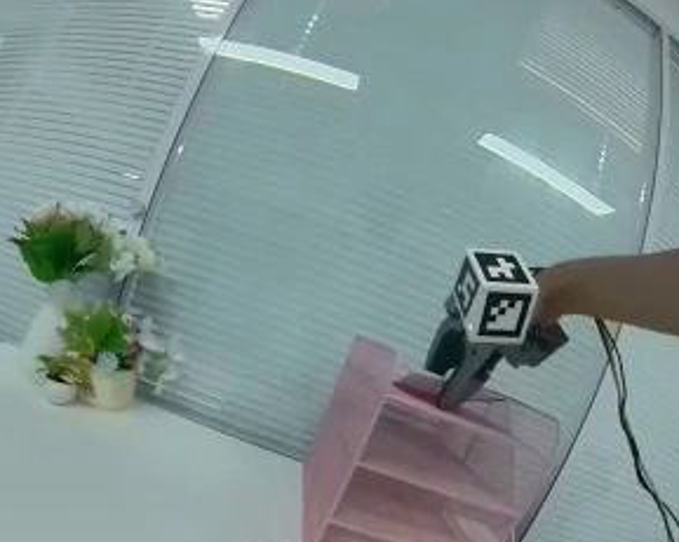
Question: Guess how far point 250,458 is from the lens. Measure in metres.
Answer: Roughly 0.573 m.

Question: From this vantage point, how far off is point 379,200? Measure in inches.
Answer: Roughly 29.8 in.

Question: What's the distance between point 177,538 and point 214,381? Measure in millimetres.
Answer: Roughly 390 mm.

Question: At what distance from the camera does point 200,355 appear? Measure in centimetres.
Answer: Roughly 67.7 cm.

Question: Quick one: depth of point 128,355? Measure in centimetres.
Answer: Roughly 55.2 cm.

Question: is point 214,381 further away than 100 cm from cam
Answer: No.

